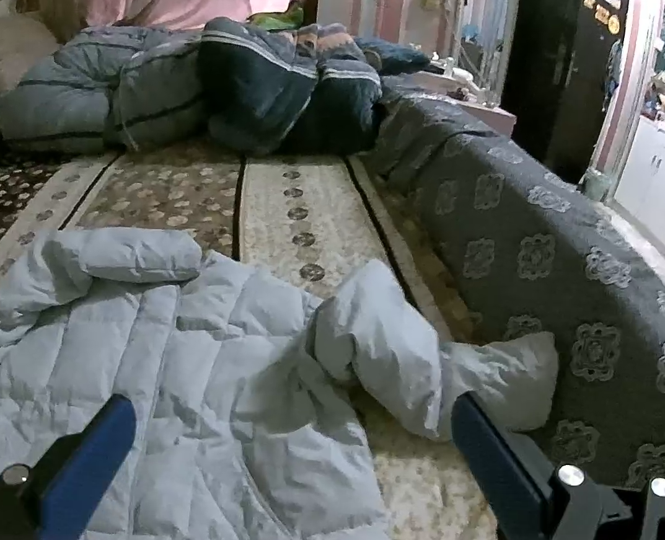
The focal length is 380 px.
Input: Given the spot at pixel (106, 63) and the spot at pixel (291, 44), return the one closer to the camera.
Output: spot at pixel (106, 63)
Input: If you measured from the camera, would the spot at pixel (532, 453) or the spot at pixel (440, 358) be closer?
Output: spot at pixel (532, 453)
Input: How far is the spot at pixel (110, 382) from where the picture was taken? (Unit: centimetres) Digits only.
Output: 39.7
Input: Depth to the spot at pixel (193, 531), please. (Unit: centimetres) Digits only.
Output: 27.9
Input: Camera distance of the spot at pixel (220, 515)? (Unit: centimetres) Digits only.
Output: 30.4
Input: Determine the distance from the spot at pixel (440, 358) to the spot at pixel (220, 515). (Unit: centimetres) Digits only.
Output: 33.6
